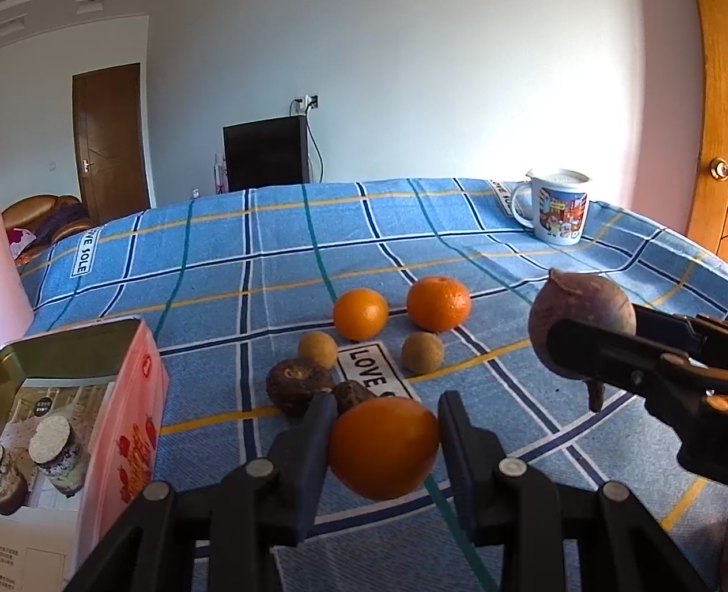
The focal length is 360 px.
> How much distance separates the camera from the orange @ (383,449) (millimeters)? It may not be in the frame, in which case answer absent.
96 mm
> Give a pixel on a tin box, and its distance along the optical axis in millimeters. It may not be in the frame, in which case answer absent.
(131,373), 150 mm
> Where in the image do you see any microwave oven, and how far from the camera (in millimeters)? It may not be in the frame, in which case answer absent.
absent
